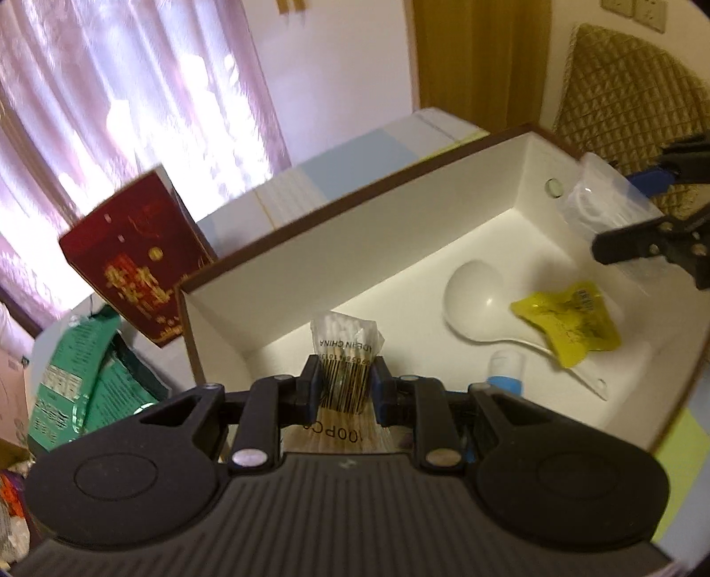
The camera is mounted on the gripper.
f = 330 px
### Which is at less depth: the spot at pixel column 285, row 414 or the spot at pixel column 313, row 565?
spot at pixel column 313, row 565

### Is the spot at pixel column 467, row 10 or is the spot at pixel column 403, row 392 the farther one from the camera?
spot at pixel column 467, row 10

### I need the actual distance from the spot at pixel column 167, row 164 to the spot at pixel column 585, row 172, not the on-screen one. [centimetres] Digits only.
131.6

